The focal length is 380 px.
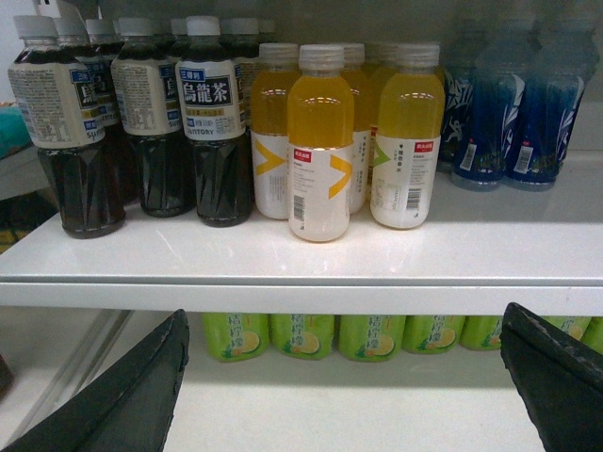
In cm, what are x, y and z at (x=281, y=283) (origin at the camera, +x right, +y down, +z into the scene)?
(-2.4, 4.5, 34.7)

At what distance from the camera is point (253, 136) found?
0.396 m

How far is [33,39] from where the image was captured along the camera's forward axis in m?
0.326

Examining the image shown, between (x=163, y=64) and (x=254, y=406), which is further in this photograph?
(x=254, y=406)

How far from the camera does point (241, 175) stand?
0.407 m

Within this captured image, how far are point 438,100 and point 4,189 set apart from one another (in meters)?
0.516

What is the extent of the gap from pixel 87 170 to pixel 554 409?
0.411 metres

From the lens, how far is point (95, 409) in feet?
0.216

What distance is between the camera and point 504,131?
483 millimetres

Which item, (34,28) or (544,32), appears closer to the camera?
(34,28)

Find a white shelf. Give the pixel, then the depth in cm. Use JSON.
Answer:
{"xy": [302, 282], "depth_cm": 34.6}

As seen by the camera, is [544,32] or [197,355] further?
[197,355]

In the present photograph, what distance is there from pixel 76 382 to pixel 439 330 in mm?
560

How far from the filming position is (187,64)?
1.131ft

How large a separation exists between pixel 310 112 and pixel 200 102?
10.8 centimetres

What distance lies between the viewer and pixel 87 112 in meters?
0.357

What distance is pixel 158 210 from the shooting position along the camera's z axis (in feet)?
1.434

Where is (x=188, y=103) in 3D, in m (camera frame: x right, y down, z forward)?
(-0.114, -0.128, 0.360)
